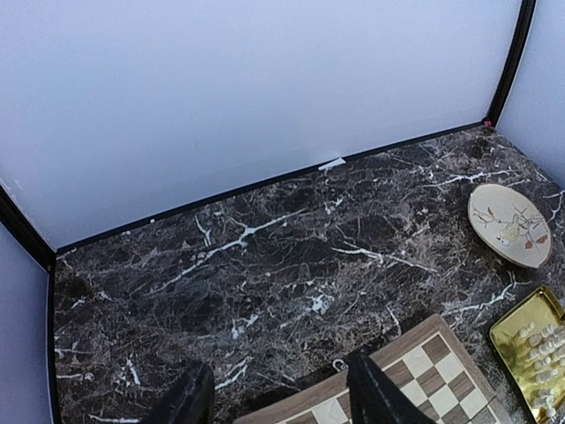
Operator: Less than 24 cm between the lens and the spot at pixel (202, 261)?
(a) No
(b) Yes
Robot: a
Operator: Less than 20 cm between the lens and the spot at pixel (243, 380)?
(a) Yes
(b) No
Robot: b
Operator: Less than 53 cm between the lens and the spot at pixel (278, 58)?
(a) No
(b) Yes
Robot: b
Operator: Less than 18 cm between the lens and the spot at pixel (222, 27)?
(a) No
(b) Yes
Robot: a
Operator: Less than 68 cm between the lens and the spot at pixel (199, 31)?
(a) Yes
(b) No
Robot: a
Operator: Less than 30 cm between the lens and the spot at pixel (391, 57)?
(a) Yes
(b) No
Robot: b
